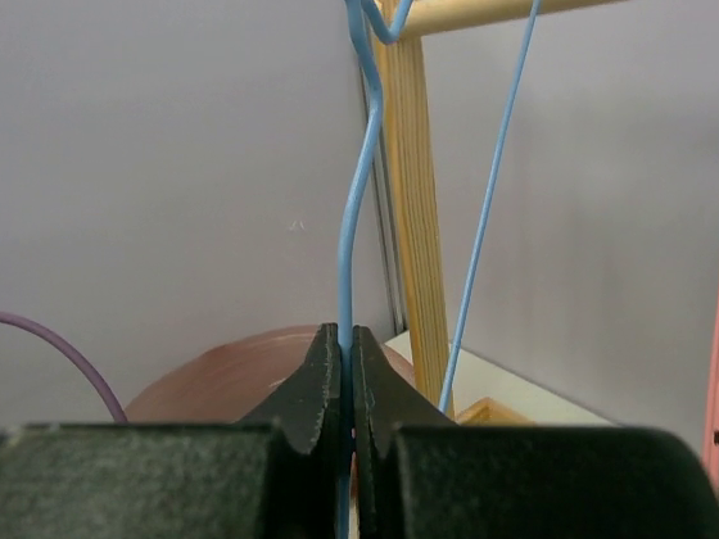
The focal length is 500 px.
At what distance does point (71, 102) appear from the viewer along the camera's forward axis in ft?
2.061

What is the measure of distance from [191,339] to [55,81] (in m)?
0.411

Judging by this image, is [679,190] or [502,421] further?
[502,421]

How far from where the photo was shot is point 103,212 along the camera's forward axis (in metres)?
0.682

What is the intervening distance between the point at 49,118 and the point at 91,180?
88 millimetres

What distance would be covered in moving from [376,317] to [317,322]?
14.3cm

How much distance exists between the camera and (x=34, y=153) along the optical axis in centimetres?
61.9

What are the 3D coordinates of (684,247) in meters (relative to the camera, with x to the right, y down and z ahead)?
(0.362, -0.025, 0.558)

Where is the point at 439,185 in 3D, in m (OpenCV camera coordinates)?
(0.133, -0.139, 0.837)

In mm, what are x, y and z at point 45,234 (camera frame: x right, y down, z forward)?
(-412, -46, 648)

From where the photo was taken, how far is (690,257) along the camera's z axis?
0.558 metres

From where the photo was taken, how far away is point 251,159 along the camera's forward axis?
788mm

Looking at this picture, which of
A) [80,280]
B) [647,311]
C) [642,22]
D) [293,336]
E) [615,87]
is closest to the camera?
[642,22]

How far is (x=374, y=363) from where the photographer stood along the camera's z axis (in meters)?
0.111

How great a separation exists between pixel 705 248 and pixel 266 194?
603 mm

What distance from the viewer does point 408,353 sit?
0.957m

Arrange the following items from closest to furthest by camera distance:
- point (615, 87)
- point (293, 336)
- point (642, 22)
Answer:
point (642, 22) → point (615, 87) → point (293, 336)

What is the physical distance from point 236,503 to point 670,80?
2.018 feet

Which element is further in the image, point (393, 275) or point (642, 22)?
point (393, 275)

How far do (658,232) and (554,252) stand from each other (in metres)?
0.145

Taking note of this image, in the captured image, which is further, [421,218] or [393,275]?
[393,275]

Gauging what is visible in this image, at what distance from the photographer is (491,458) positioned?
0.033 m

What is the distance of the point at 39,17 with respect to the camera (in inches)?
23.14
